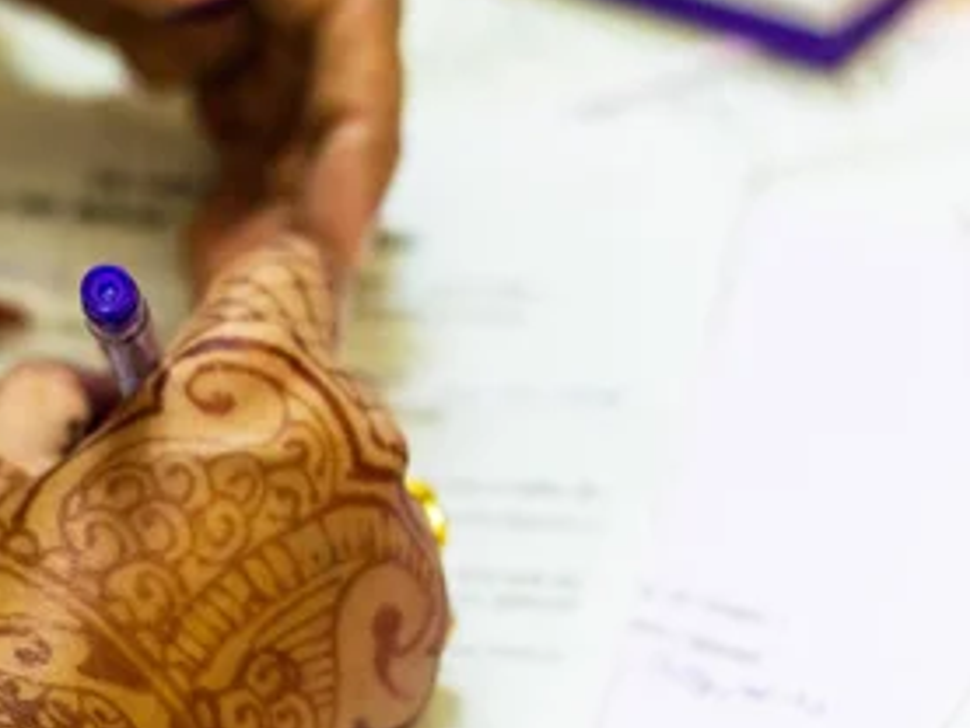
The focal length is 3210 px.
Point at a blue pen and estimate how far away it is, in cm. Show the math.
Pixel: (120, 323)
Edges: (99, 267), (141, 383)
Apparent span = sqrt((141 - 99)**2 + (383 - 267)**2) = 123 px
Actual span ~ 2.3 cm
Distance = focal length * actual span / apparent span = 3210 * 2.3 / 123 = 60.0 cm
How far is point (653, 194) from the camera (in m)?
0.778
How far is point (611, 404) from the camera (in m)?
0.723
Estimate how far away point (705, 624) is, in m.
0.666
